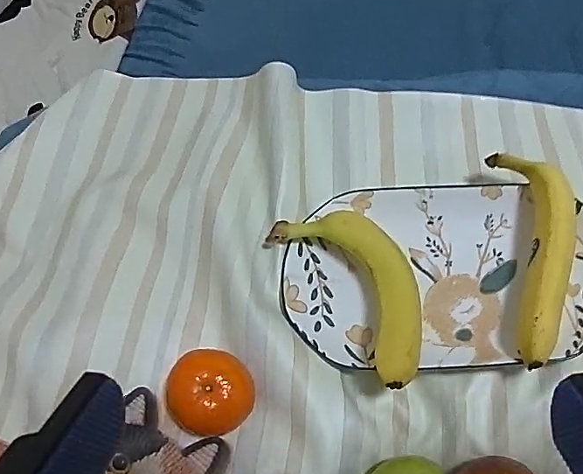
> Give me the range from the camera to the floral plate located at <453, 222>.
43.6cm
